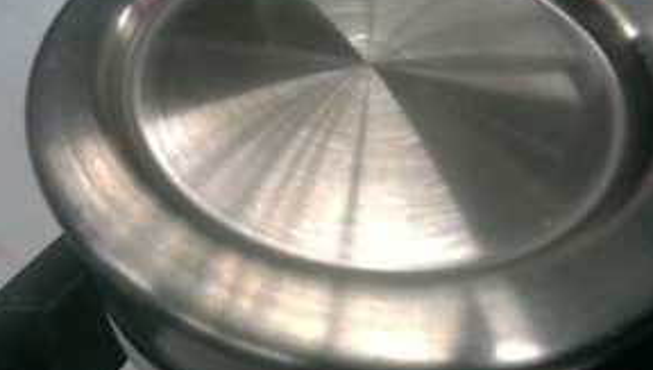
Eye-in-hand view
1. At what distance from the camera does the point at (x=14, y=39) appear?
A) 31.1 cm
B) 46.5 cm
A
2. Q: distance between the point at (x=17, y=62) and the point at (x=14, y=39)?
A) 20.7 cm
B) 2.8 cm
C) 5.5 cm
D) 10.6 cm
B
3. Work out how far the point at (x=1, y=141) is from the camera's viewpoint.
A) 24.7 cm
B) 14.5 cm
A
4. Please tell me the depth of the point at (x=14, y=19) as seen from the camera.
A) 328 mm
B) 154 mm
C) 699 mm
A
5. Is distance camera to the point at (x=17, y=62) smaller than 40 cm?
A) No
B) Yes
B
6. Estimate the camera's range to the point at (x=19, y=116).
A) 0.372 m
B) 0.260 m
B
